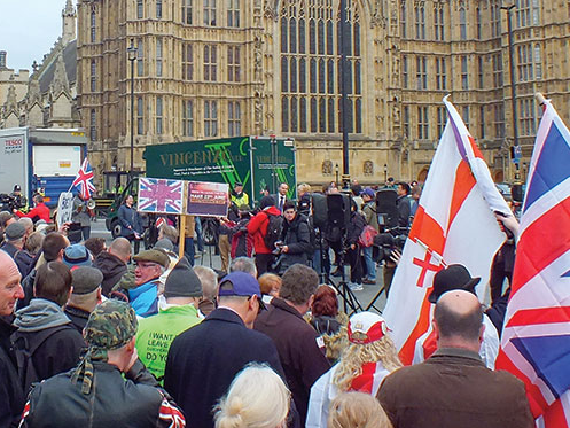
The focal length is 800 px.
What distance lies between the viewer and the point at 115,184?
43.8 meters

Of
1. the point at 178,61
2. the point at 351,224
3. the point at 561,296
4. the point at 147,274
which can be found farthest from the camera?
the point at 178,61

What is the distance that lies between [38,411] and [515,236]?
3.83 m

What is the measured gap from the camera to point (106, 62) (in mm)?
45063

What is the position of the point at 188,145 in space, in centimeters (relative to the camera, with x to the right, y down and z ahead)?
(-351, -250, 2855)

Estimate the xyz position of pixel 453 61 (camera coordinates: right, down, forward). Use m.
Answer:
(10.64, -9.89, 52.51)

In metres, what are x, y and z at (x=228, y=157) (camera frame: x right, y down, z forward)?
(-1.90, -1.88, 26.35)

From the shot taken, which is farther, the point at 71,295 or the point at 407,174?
the point at 407,174

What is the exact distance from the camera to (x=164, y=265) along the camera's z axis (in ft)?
24.8

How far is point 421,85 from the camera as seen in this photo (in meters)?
52.0

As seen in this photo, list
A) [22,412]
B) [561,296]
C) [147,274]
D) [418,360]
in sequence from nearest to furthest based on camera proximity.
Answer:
[22,412]
[561,296]
[418,360]
[147,274]

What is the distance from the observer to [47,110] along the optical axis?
2057 inches

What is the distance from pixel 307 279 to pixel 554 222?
1.71 meters

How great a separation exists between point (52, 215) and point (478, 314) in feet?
58.4

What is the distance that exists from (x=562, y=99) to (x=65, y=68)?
117 ft

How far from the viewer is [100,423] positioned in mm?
3528

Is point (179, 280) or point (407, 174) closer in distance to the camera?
point (179, 280)

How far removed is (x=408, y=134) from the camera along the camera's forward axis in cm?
5159

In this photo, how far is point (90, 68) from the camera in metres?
45.8

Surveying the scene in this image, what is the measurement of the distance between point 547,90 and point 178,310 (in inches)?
1934

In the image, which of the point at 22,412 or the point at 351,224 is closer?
the point at 22,412

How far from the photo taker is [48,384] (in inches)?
141

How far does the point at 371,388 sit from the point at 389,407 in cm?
65
